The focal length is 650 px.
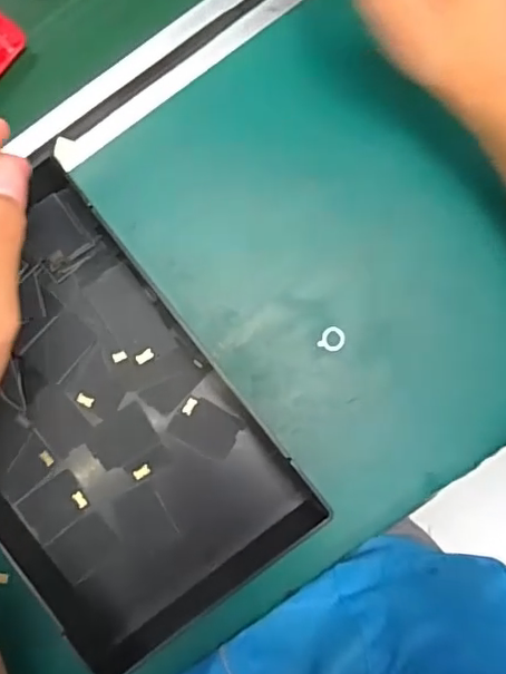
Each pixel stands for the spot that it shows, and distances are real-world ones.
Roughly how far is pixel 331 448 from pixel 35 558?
7.79 inches

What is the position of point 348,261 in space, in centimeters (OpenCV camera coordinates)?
(5.5, -4.5, 41.6)

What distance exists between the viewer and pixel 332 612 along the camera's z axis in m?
0.47

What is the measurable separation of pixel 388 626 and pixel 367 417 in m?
0.16

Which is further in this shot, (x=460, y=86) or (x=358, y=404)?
(x=358, y=404)

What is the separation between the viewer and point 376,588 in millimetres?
486

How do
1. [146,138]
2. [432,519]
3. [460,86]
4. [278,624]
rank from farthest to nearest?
[432,519] → [278,624] → [146,138] → [460,86]

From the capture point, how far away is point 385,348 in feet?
1.36

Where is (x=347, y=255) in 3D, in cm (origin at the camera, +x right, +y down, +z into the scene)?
(5.5, -4.8, 41.6)

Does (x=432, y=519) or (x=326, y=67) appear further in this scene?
(x=432, y=519)

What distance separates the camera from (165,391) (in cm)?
39.5

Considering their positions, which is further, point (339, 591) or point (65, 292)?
point (339, 591)

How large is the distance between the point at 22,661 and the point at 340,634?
215 millimetres

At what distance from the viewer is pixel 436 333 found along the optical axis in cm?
41.3

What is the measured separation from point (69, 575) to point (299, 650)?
16.8 centimetres

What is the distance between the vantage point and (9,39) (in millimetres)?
411

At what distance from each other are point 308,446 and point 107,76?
0.27 meters

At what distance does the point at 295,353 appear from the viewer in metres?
0.42

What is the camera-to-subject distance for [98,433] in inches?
15.35

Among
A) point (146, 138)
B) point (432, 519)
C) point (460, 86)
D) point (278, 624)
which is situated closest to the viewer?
point (460, 86)

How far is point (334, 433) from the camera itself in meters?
0.42

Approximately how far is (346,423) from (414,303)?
84 millimetres

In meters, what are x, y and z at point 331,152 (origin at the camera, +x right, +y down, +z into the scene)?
(0.045, -0.112, 0.419)
